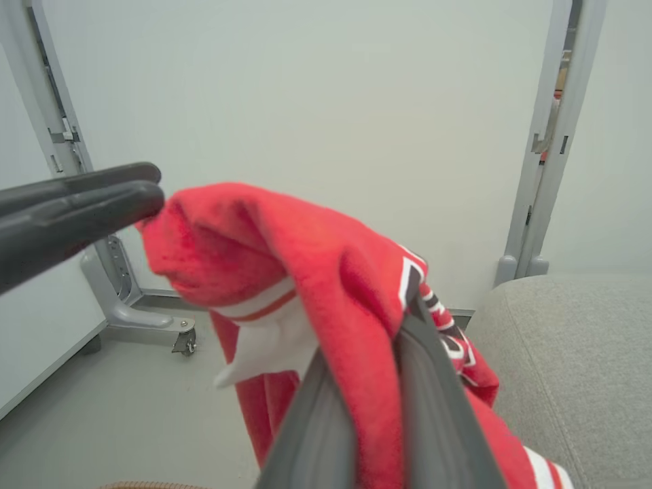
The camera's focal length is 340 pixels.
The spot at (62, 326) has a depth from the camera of 80cm.
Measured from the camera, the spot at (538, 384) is 30cm away.
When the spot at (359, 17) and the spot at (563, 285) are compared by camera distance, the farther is the spot at (359, 17).
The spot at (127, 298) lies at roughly 104cm from the camera.
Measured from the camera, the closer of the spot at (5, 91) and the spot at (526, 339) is the spot at (526, 339).
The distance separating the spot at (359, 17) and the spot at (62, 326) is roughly 89cm.
